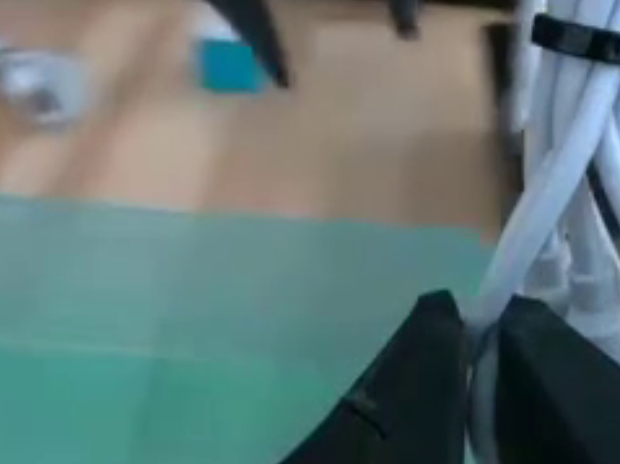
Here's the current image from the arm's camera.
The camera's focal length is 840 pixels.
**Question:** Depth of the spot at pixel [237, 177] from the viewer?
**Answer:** Estimated at 407 mm.

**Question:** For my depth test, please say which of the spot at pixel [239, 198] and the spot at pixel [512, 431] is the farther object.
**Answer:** The spot at pixel [239, 198].

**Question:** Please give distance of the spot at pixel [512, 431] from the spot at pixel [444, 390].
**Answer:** Straight line: 17 mm.

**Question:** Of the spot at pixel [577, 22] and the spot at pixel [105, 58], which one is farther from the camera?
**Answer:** The spot at pixel [105, 58] sits farther back.

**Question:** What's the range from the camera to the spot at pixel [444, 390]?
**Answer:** Close to 78 mm.

